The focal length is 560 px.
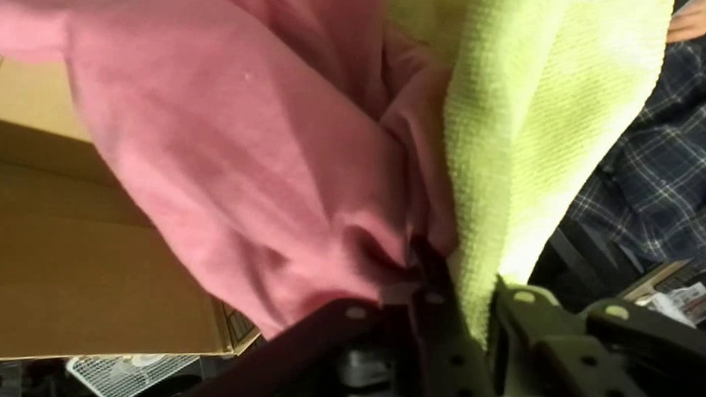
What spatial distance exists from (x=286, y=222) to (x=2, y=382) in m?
2.408

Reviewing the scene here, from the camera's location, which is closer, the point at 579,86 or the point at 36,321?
the point at 579,86

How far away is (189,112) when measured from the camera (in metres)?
0.149

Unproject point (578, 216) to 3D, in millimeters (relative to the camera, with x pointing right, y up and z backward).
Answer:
(492, -40, -1221)

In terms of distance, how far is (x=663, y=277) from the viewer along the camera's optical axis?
7.175 ft

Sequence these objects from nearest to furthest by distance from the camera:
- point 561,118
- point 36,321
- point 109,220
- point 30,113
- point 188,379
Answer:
1. point 561,118
2. point 36,321
3. point 30,113
4. point 109,220
5. point 188,379

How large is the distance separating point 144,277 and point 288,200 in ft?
1.815

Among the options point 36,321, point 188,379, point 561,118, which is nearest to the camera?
point 561,118

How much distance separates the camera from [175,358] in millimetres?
2433

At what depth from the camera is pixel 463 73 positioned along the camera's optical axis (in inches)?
5.05

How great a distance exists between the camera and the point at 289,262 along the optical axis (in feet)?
0.510

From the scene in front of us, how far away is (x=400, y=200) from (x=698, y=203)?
43.52 inches

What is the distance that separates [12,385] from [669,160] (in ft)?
7.267

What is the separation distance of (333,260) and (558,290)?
265.6 cm

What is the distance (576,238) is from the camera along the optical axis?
258.1cm

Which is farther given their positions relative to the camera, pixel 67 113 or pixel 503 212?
pixel 67 113

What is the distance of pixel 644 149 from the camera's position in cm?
104.2

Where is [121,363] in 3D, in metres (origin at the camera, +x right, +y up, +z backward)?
(-0.927, -0.662, -2.226)

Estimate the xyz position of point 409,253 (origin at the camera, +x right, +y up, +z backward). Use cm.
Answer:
(1.5, -1.5, -14.9)

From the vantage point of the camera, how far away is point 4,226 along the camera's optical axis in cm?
57.4

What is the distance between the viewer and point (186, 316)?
25.63 inches

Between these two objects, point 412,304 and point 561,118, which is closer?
point 412,304

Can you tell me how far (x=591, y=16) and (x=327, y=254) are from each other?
0.091m
